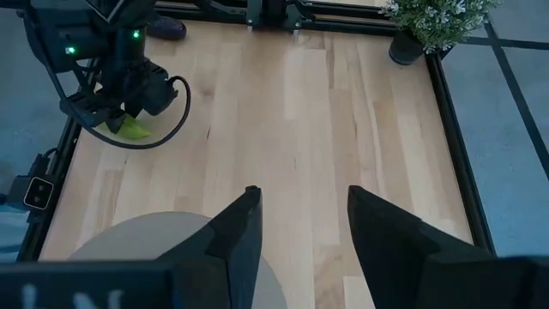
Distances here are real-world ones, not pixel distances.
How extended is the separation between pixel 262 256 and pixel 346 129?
11.49 inches

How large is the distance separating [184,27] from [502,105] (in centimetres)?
201.6

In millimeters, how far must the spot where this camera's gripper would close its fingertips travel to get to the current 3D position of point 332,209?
397

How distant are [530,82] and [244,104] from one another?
7.349 feet

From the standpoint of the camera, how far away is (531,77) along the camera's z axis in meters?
1.869

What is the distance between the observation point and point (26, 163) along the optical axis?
4.063 ft

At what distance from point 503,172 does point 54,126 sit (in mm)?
2380

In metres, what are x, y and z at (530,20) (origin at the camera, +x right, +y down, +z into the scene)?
(1.975, -1.016, 2.113)

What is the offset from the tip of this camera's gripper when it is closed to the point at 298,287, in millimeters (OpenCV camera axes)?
(27, 192, 320)

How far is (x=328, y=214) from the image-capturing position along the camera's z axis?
1.583ft

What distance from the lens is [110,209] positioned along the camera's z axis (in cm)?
45.4

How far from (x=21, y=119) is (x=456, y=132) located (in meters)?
1.769

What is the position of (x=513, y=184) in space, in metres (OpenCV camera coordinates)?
(1.336, 0.176, 1.527)

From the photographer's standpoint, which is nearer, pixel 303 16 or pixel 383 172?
pixel 383 172

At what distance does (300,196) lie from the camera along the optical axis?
0.491 m

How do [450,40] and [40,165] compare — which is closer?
[40,165]

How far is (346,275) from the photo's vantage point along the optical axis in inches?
17.44

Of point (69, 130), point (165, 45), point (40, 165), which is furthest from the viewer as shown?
point (165, 45)

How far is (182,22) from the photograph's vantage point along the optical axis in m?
0.596

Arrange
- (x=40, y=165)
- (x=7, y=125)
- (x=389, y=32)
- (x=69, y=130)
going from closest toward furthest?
(x=40, y=165)
(x=69, y=130)
(x=389, y=32)
(x=7, y=125)

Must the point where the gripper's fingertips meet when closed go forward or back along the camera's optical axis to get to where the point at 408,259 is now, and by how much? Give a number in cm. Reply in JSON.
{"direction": "back", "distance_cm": 4.5}

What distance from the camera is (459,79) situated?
1.800 m

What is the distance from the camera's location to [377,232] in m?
0.079

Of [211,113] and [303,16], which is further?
[303,16]

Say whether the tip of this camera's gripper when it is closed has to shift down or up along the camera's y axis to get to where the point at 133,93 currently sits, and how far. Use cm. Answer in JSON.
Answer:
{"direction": "up", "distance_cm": 10.8}

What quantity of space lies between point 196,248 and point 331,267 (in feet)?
1.422

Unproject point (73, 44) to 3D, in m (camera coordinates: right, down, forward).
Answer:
(-0.240, -0.130, 0.328)
